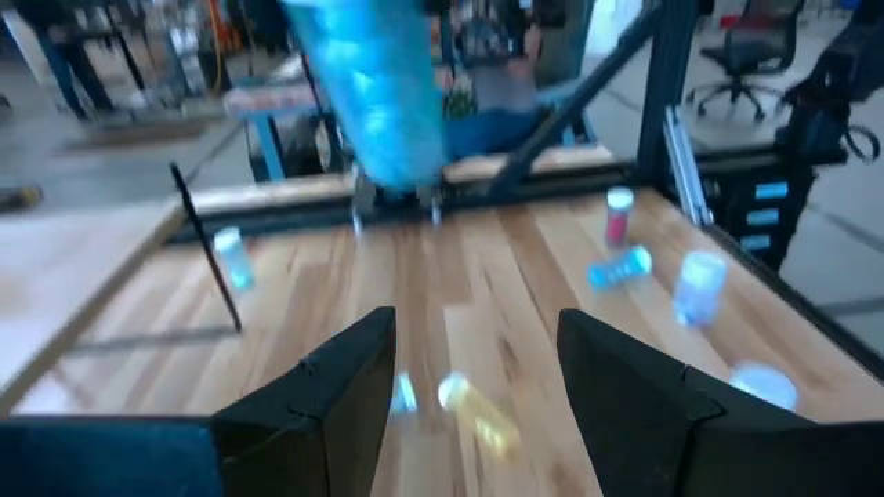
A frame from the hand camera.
> Is the white cap at 622,198 still farther away than 0.2 meters along the line the tool tip is pointing?
yep
> Is the light blue bottle at 630,267 further left than the gripper is?
nope
> Give me the side offset to the white cap at 622,198, measured from the fingertips.
0.182 meters to the right
